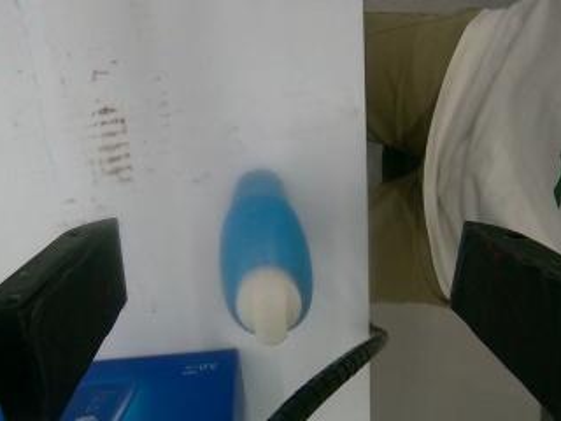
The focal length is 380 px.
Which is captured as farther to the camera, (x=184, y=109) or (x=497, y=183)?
(x=497, y=183)

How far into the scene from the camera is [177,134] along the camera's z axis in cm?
35.4

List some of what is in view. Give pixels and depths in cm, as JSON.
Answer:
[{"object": "bottle", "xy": [265, 255], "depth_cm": 20.9}]

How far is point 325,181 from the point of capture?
37.4cm

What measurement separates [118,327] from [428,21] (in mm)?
507

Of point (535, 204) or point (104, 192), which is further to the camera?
point (535, 204)

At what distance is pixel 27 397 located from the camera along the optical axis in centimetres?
6.0

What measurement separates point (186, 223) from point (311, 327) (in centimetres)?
16.9

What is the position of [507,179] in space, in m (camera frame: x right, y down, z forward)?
(0.228, -0.031, 0.402)

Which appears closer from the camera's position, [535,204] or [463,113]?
[535,204]

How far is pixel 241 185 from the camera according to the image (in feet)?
1.208

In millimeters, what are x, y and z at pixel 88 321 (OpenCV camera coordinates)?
(-40, 23, 76)

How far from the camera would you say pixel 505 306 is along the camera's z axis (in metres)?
0.085

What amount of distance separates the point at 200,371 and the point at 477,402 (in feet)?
3.761

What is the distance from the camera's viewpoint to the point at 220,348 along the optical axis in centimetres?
40.5

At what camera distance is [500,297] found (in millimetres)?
86

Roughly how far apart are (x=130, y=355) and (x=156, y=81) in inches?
11.30

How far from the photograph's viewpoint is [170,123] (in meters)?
0.351
